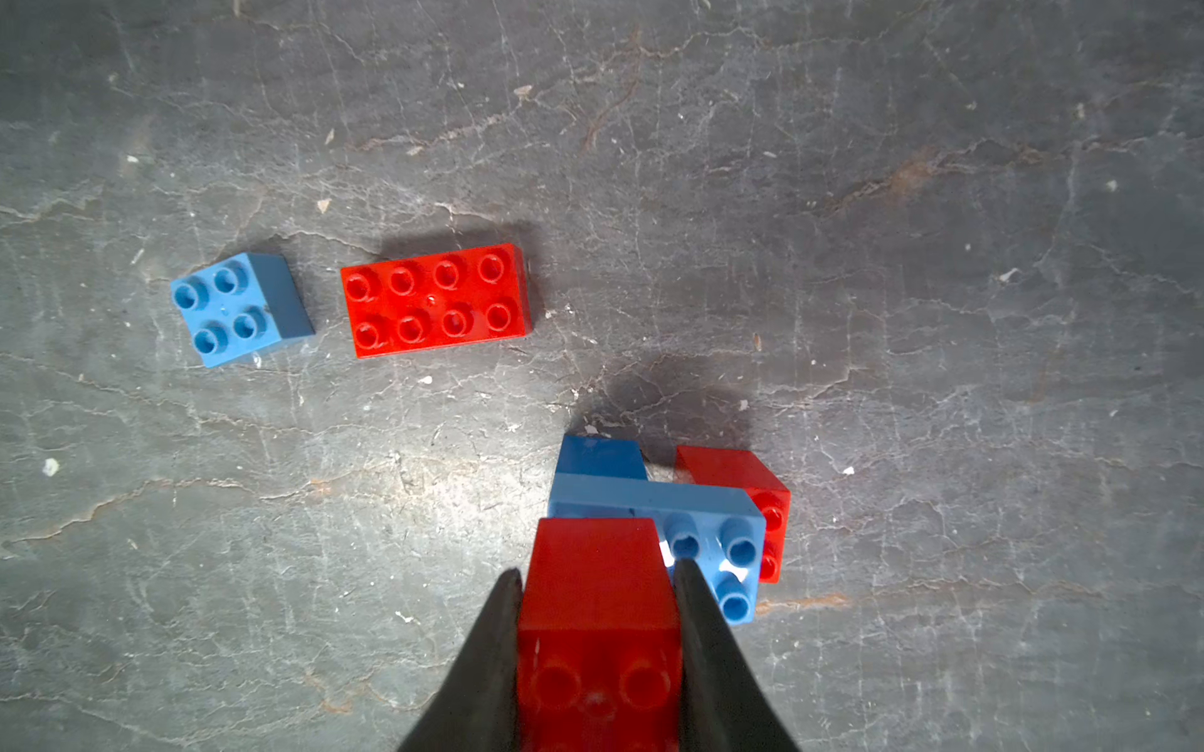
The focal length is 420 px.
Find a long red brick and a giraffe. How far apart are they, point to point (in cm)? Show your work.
Long red brick: pixel (439, 299), depth ≈ 15.4 cm
Giraffe: pixel (652, 504), depth ≈ 12.7 cm
Gap across the image ≈ 9.6 cm
Depth gap = 15.4 - 12.7 = 2.7 cm
Total distance = √(gap across the image² + depth gap²) = √(9.6² + 2.7²) = 10.0 cm
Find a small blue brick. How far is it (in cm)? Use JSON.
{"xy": [229, 306], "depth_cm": 15.5}
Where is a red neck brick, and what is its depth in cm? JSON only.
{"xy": [595, 625], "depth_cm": 7.2}
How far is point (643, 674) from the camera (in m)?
0.071
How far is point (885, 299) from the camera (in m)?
0.170
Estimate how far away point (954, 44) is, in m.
0.157
